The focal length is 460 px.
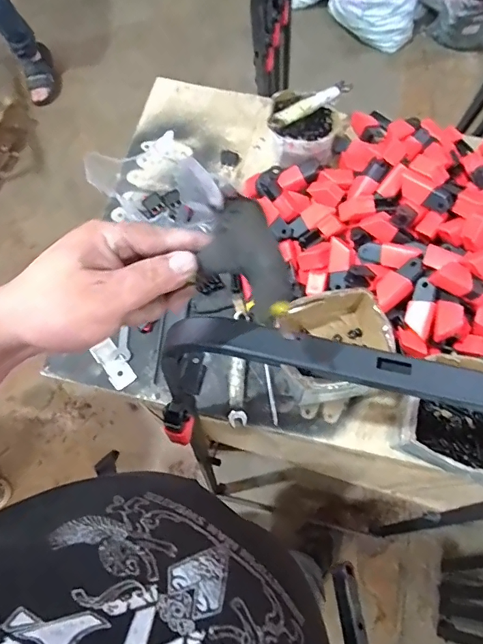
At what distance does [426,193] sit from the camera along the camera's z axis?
710mm

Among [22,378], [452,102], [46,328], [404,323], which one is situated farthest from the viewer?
[452,102]

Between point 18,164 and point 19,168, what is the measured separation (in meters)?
0.016

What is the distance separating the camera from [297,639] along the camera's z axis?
30.1 cm

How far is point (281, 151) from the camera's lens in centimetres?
78.3

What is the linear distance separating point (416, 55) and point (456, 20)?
214 millimetres

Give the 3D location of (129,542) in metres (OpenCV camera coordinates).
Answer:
(-0.072, 0.142, 0.294)

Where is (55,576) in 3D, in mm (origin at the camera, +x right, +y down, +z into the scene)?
(-102, 139, 249)

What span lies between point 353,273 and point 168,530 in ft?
1.532

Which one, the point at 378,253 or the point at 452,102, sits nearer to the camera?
the point at 378,253

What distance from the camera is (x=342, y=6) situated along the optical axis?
2043 millimetres

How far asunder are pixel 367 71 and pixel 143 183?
1809 mm

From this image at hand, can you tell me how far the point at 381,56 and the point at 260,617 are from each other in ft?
8.128

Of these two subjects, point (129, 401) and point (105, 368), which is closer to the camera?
point (105, 368)

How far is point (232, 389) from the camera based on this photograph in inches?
26.31

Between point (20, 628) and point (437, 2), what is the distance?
2.916 metres

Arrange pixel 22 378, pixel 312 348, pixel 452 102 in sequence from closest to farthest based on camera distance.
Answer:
pixel 312 348 → pixel 22 378 → pixel 452 102

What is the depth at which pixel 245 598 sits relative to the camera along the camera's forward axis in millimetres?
296

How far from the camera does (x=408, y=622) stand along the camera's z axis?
4.157 feet

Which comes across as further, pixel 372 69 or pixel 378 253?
pixel 372 69

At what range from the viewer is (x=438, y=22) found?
2191 millimetres

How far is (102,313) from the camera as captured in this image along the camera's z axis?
28.2 centimetres

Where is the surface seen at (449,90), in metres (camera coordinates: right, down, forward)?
(0.962, -1.069, 2.103)
